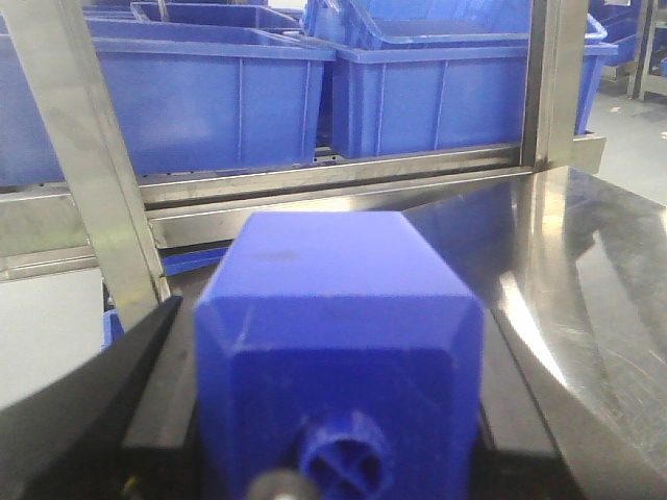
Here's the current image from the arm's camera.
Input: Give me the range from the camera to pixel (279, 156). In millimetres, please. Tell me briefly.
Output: It's 752 mm away.
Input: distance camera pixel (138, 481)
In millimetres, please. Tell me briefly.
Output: Maybe 72 mm.
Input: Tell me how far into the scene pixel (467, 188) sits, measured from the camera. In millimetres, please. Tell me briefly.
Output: Around 746 mm.
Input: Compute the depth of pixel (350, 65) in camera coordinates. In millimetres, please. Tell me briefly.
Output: 700 mm, roughly.
